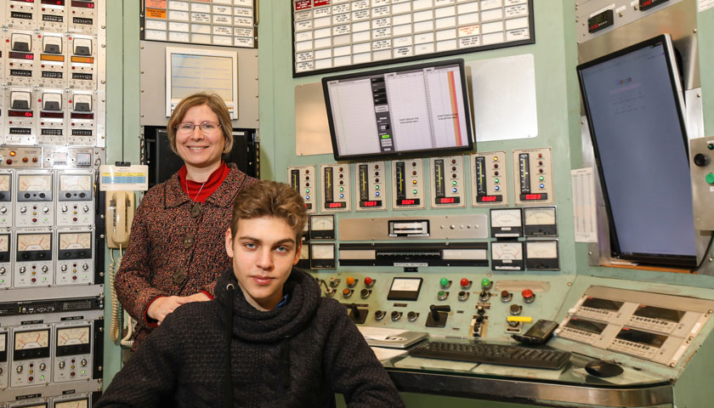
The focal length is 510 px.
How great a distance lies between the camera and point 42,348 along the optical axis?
2.60m

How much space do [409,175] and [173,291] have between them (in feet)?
4.47

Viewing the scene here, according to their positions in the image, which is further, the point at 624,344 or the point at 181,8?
the point at 181,8

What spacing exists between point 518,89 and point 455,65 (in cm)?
37

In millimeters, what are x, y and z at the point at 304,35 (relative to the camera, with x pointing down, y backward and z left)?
(-986, -2980, 305)

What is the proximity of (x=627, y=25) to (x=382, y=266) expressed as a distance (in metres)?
1.58

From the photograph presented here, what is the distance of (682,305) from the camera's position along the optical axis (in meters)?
1.77

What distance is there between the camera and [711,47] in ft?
5.90

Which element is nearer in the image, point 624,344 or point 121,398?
point 121,398

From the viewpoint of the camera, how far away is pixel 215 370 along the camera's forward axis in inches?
53.8

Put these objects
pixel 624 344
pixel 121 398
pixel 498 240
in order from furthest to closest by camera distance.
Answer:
1. pixel 498 240
2. pixel 624 344
3. pixel 121 398

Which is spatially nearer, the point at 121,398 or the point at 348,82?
the point at 121,398

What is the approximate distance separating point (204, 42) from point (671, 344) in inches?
105

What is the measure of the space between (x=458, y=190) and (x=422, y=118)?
408mm

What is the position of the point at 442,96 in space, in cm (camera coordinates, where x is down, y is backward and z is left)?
(-52, -248, -42)

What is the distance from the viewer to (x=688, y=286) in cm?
189

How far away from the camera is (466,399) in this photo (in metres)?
2.29

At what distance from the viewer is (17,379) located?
2.56 metres

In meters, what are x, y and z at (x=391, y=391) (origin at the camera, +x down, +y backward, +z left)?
(0.51, -1.40, -0.09)

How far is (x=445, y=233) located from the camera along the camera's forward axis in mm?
2590

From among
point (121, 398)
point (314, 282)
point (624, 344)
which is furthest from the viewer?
point (624, 344)

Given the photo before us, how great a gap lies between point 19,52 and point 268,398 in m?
2.39

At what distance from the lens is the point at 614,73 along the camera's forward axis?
209cm
